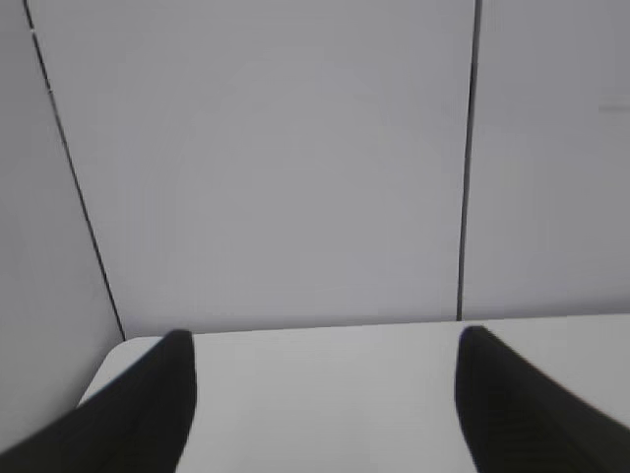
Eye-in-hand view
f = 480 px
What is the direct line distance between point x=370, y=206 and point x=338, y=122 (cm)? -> 9.9 centimetres
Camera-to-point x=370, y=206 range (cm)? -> 52.5 centimetres
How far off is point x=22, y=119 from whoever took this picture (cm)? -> 45.3 centimetres
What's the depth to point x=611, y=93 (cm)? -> 47.2 centimetres
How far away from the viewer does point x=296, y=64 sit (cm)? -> 46.3 centimetres
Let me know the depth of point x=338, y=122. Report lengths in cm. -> 48.6 centimetres
